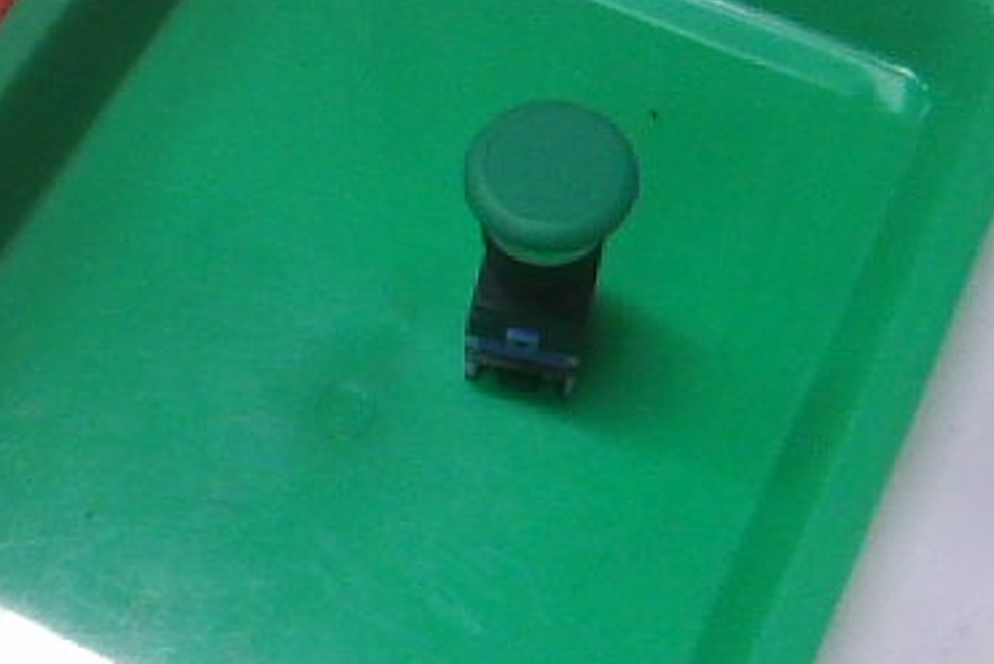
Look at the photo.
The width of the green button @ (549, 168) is 38 mm.
